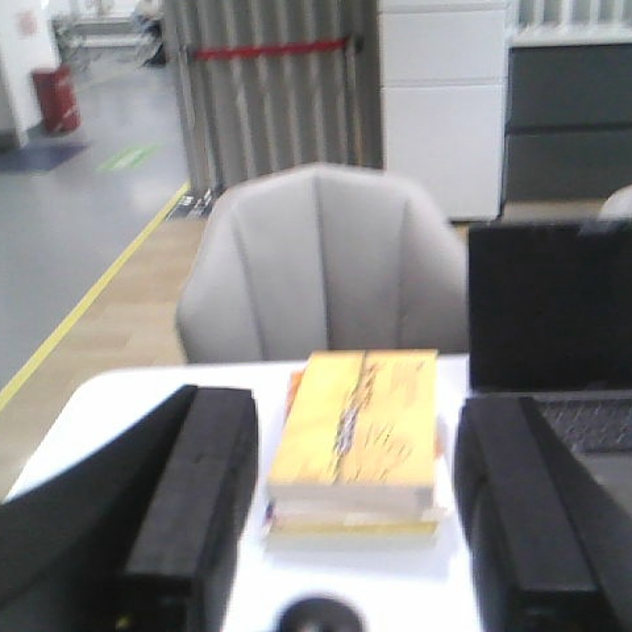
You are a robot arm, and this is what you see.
Q: Estimate the top yellow book's real width, not how big it looks in the image. Roughly is fine. Tell me briefly.
A: Looks like 15 centimetres.
